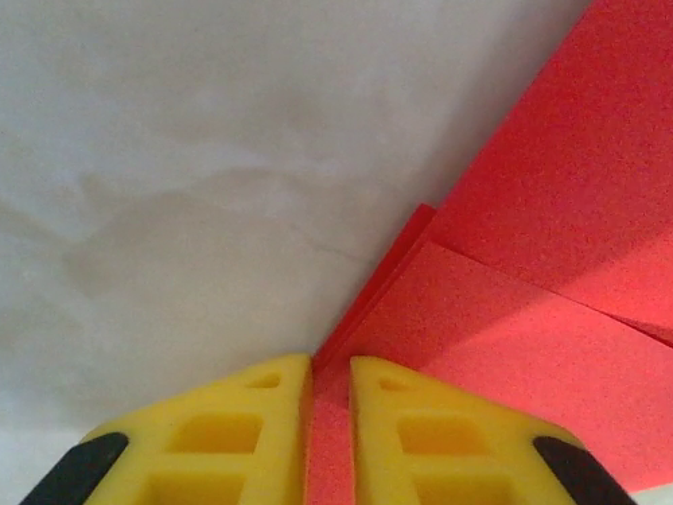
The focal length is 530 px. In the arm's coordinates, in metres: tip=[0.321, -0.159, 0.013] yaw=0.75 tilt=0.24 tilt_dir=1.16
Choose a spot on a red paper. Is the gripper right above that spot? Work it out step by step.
Red paper: pixel (656, 415)
Going straight down, the gripper lands at: (330, 381)
Error right in the picture: about 0.060 m
Error up in the picture: about -0.008 m
Picture right, in the arm's axes = (cos(yaw), sin(yaw)) = (cos(0.75), sin(0.75)) = (0.732, 0.682)
Picture up, in the arm's axes = (-sin(yaw), cos(yaw)) = (-0.682, 0.732)
Move = error right * picture right + error up * picture up = 0.060 * (0.732, 0.682) + (-0.008) * (-0.682, 0.732) = (0.049, 0.035) m
Target = tip + move = (0.321, -0.159) + (0.049, 0.035) = (0.370, -0.124) m
Distance to move = sqrt(0.049^2 + 0.035^2) = 0.060 m
Lined up (within 0.02 m)? 0.060 >= 0.02, so no
